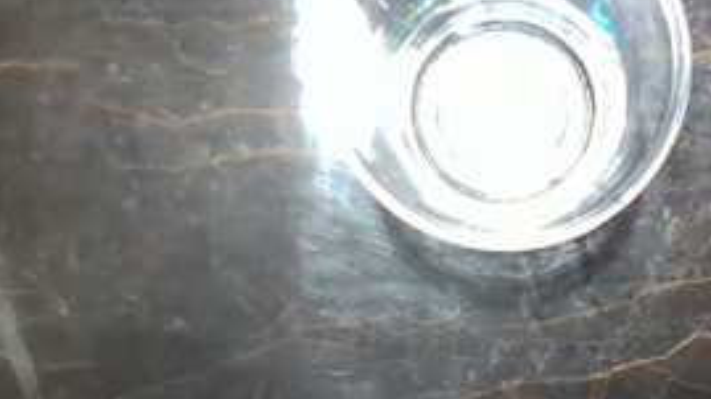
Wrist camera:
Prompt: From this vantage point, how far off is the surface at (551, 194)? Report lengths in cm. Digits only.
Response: 41.5

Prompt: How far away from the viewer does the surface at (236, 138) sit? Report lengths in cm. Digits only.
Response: 43.0

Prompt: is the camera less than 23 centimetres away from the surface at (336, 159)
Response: no

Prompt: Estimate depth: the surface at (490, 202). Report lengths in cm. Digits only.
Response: 41.8

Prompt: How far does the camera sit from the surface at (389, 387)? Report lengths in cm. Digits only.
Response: 42.3

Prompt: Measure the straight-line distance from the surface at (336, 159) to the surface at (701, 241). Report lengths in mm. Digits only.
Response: 132

